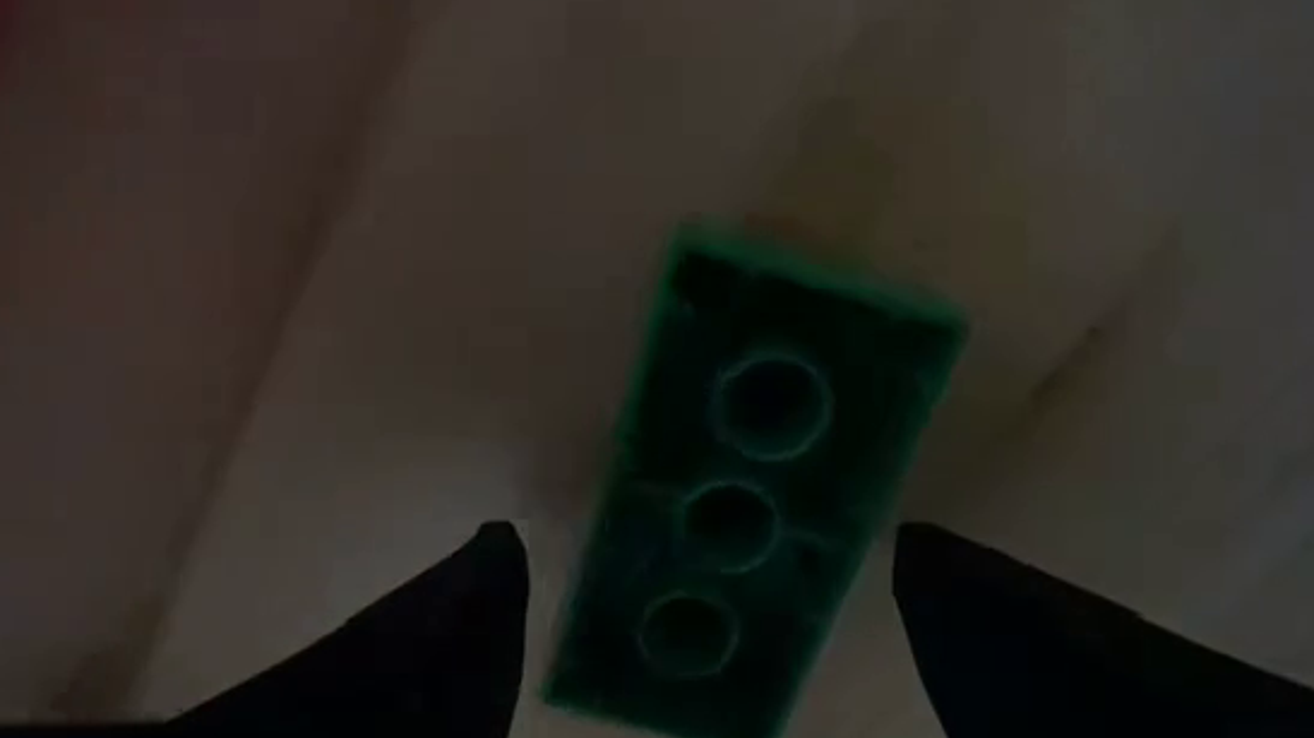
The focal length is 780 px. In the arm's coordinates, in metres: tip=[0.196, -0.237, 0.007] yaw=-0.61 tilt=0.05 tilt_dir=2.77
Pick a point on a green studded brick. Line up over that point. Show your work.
Green studded brick: pixel (753, 522)
Where the gripper would land: (718, 528)
Error right in the picture ≈ 0.005 m
Error up in the picture ≈ 0.001 m
Picture right, in the arm's axes = (cos(yaw), sin(yaw)) = (cos(-0.61), sin(-0.61)) = (0.820, -0.573)
Picture up, in the arm's axes = (-sin(yaw), cos(yaw)) = (0.573, 0.820)
Move = error right × picture right + error up × picture up = 0.005 × (0.820, -0.573) + 0.001 × (0.573, 0.820) = (0.005, -0.002) m
Goal = tip + move = (0.196, -0.237) + (0.005, -0.002) = (0.201, -0.239) m
Length of the move = √(0.005² + (-0.002)²) = 0.005 m
Lined up before the move (within 0.02 m)? 0.005 < 0.02, so yes
